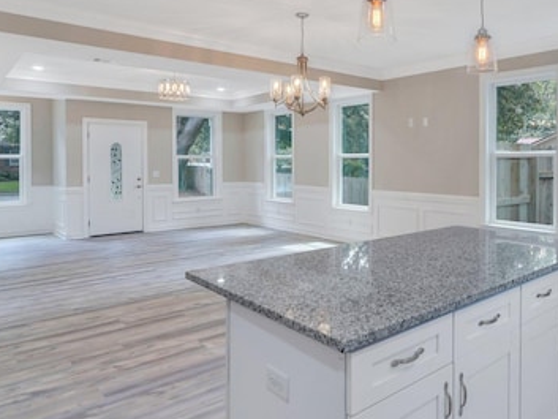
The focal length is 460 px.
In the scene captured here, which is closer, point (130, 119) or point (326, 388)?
point (326, 388)

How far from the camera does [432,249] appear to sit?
2.33m

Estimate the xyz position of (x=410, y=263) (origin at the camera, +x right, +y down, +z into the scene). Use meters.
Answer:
(0.60, 0.24, 2.05)

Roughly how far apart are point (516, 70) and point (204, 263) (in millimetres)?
4443

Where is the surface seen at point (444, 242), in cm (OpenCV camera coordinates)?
(93, 19, 248)

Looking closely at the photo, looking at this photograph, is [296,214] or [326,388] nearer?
[326,388]

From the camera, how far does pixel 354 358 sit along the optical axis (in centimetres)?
125

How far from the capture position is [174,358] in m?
3.40

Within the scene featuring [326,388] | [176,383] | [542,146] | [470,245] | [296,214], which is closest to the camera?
[326,388]

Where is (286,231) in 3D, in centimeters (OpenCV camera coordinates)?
(20, 38, 869)

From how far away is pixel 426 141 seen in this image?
5898mm

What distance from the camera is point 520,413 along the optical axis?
1.82 meters

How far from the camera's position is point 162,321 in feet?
13.5

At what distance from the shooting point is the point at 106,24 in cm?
439

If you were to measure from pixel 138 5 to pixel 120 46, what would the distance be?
646mm

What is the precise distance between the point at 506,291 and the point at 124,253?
613 cm

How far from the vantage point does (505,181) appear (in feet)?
16.9

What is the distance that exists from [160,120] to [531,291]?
8182 mm

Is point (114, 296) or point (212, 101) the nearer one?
point (114, 296)

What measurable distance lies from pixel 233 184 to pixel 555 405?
829 cm

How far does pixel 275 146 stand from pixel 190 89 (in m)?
1.90

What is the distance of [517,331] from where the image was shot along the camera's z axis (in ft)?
5.74

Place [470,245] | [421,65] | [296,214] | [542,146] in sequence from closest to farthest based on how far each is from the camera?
[470,245] → [542,146] → [421,65] → [296,214]
